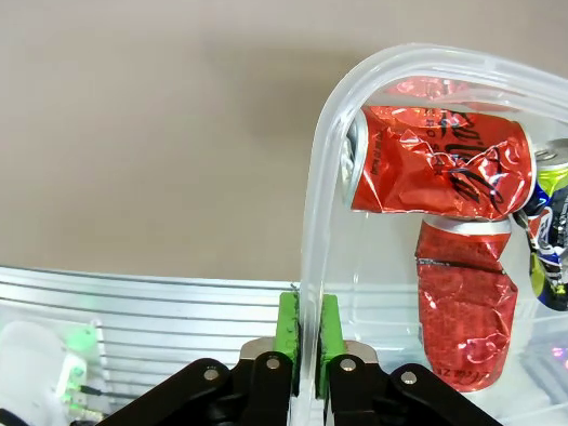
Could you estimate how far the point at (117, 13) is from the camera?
0.274m

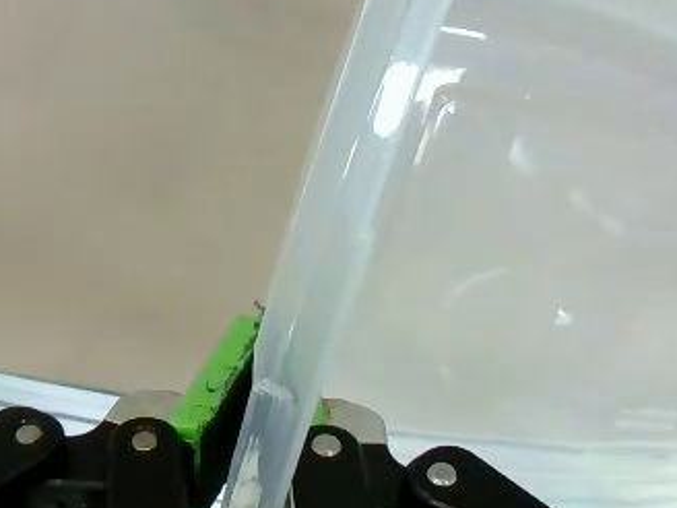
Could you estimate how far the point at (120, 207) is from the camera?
0.343m

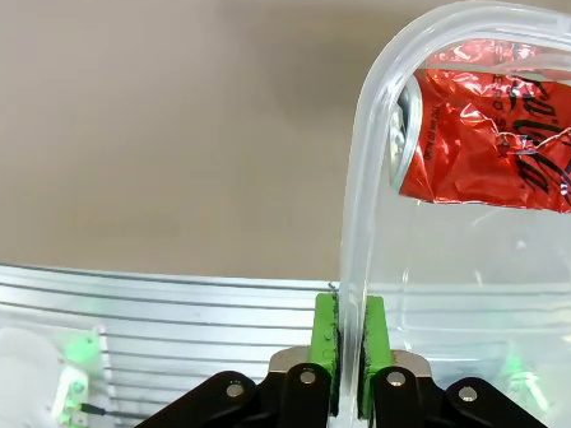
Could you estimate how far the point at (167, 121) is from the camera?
0.325m

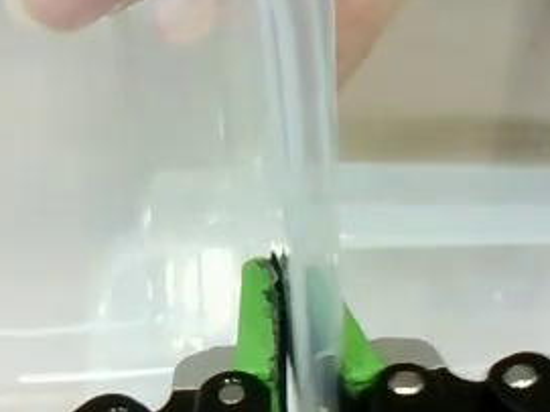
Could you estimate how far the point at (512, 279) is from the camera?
0.412m

